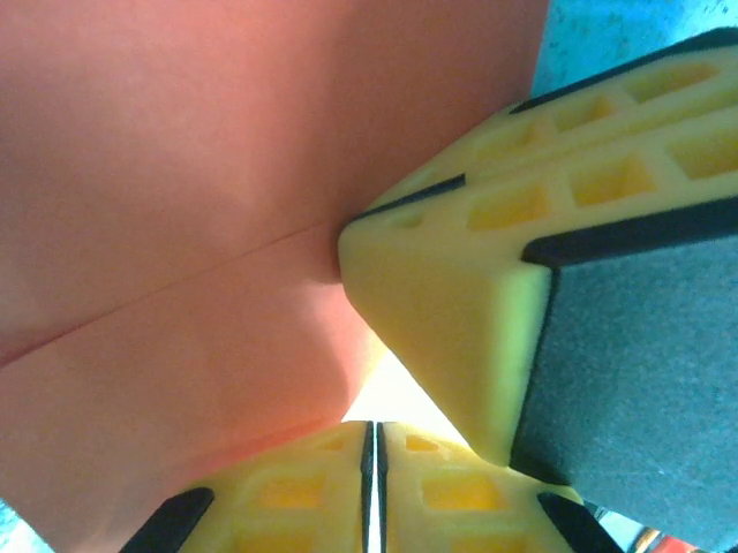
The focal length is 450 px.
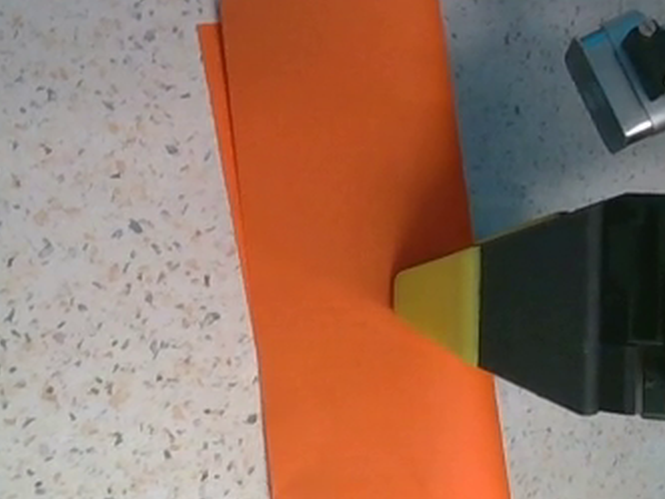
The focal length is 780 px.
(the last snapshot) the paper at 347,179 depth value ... 26.4cm.
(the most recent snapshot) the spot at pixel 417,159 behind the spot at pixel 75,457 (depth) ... 5.0cm.
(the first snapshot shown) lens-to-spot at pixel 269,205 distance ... 6.7cm.
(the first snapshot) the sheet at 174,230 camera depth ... 6.0cm.
